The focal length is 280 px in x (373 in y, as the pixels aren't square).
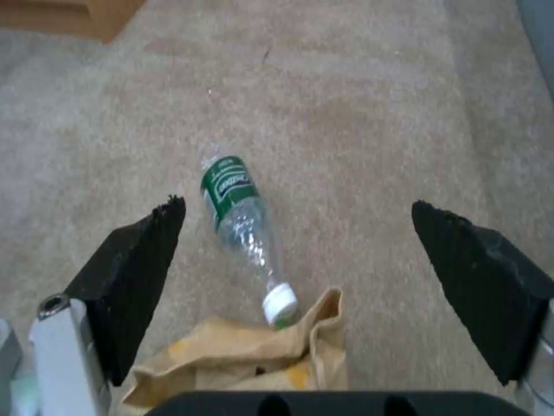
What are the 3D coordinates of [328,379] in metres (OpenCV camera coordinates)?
(0.038, 0.093, 0.201)

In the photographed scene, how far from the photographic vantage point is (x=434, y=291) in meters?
0.291

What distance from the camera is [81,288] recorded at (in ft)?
0.234

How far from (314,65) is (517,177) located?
1.065 ft

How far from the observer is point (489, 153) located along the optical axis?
0.376m

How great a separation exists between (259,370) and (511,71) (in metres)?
0.530

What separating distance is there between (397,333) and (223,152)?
0.929 ft

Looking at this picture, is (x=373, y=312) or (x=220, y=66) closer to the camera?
(x=373, y=312)

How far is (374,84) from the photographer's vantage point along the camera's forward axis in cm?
46.2

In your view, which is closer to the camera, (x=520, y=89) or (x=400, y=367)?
(x=400, y=367)

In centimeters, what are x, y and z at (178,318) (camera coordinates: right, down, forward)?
(-10.4, 8.7, 29.5)

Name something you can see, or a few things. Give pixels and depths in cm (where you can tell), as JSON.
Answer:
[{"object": "label band", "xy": [227, 184]}, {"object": "carpet", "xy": [358, 115], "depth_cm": 42.8}, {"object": "crumpled brown paper", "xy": [248, 357], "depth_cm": 22.5}, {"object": "bottle", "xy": [246, 226], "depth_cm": 28.6}]

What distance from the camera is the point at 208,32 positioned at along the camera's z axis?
0.579 m

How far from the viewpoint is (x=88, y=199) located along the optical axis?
1.257 feet

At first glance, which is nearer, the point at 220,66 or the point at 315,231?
the point at 315,231

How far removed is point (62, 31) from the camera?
0.609 metres

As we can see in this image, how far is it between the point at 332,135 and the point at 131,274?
1.201 ft

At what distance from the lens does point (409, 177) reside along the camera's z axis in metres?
0.365
